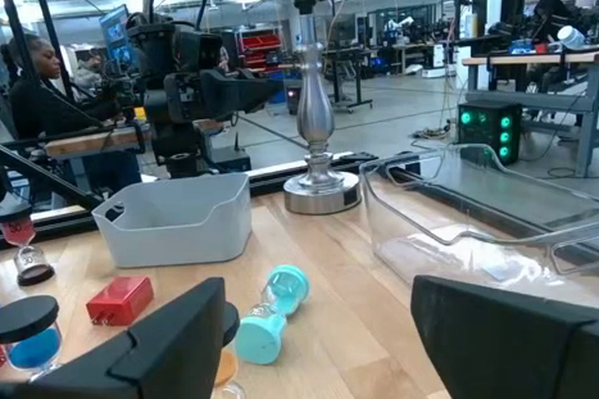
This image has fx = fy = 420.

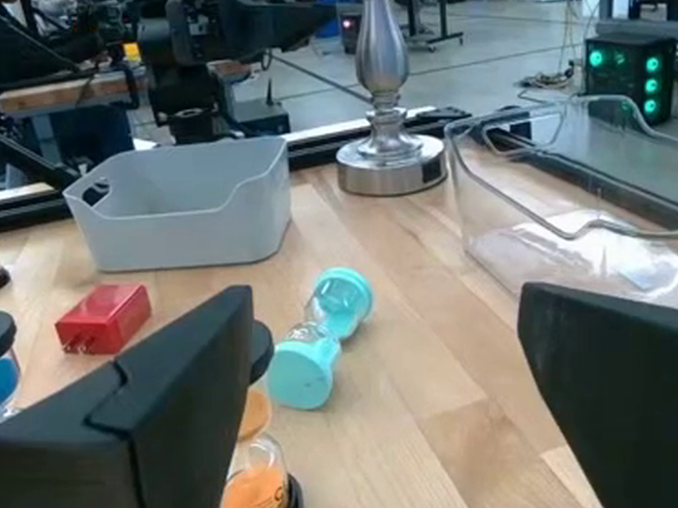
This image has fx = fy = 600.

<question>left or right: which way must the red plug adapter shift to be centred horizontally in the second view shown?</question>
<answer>right</answer>
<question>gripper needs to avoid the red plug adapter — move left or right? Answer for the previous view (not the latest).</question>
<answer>right</answer>
